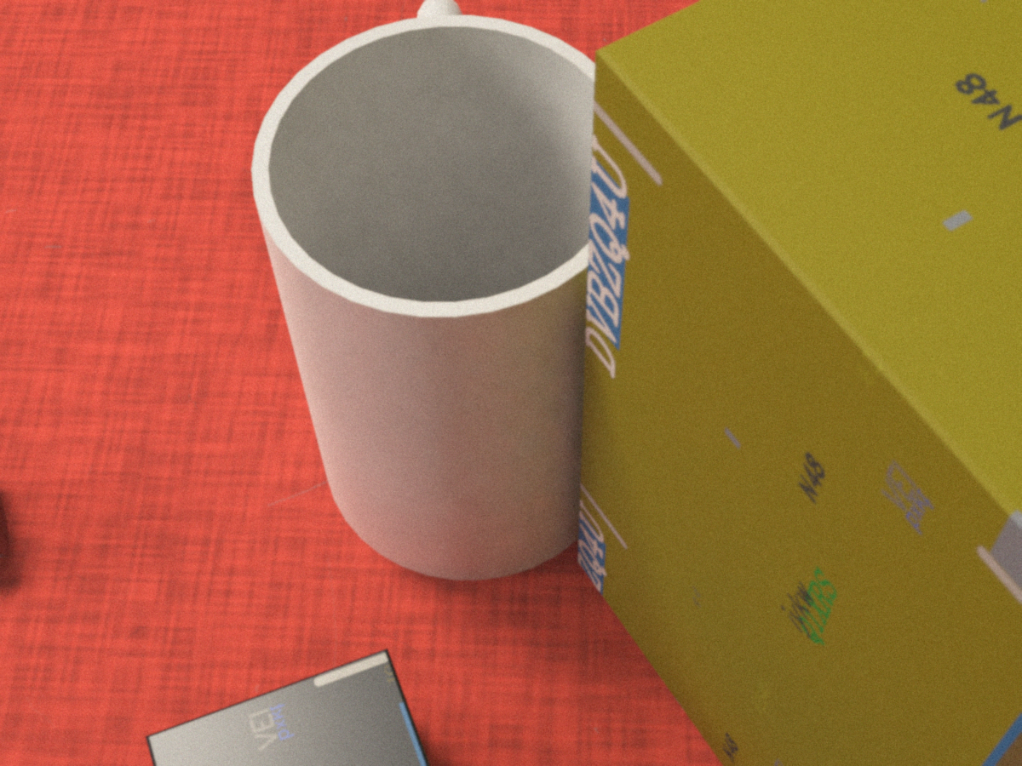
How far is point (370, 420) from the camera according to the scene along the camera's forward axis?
0.303 metres

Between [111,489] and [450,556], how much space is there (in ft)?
0.285

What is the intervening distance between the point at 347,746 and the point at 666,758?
0.076m

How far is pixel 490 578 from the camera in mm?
357

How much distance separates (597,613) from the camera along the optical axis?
0.352m

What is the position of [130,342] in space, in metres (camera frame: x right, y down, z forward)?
(-0.097, -0.010, 0.394)

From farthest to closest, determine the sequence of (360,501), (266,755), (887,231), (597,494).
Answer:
(360,501), (597,494), (266,755), (887,231)

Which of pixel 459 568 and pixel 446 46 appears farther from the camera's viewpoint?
pixel 459 568

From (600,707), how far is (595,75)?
0.547 ft

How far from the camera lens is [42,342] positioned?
1.295ft

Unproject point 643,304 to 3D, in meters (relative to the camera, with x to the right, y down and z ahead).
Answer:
(0.021, -0.013, 0.246)

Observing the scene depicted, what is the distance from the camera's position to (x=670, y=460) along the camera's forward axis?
10.62 inches

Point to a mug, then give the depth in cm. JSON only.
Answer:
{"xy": [439, 215], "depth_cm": 35.1}

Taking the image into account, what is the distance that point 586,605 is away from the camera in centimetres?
35.3

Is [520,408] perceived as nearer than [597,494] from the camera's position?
Yes

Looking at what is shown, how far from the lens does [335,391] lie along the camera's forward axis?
0.993 ft

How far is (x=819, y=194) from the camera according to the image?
201 millimetres

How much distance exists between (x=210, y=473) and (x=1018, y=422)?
23.3cm
